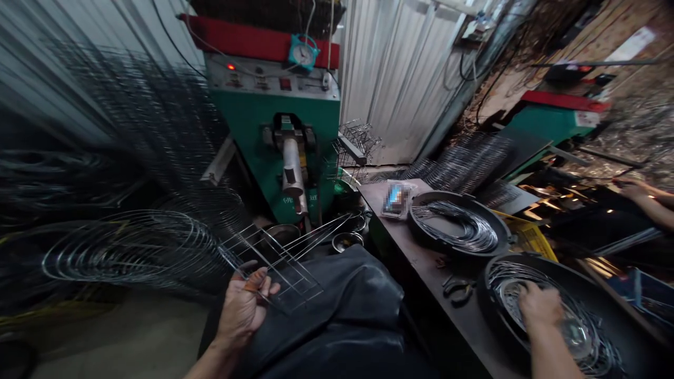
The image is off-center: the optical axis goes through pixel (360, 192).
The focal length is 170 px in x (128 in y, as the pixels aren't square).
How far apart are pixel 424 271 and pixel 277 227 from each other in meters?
0.882

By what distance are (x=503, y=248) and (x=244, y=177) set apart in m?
1.187

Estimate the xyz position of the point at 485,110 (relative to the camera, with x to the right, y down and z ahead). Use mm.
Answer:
(1273, -1111, 1694)

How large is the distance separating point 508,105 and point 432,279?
2.582 meters

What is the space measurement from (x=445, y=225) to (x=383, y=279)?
17.92 inches

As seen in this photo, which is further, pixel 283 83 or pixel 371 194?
pixel 371 194

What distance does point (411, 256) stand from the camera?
0.592 metres

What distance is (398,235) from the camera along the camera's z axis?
65.5 centimetres

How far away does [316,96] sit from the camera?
0.511 meters

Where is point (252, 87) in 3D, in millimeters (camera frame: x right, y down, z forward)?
(-298, -385, 461)

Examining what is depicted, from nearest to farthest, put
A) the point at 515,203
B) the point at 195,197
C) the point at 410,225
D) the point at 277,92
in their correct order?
the point at 277,92 < the point at 410,225 < the point at 195,197 < the point at 515,203

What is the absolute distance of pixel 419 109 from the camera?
1.323 meters

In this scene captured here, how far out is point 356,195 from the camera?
104.5cm

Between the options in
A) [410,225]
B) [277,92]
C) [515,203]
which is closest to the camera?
[277,92]

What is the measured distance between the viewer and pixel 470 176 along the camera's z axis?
4.094 ft

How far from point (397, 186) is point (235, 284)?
0.591 meters

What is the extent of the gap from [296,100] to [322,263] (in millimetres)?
681

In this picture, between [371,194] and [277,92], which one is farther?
[371,194]

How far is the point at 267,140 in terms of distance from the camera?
53.4 centimetres

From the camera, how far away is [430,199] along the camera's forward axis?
829mm

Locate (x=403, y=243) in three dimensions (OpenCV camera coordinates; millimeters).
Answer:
(162, 256, 628)

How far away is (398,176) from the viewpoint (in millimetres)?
1728
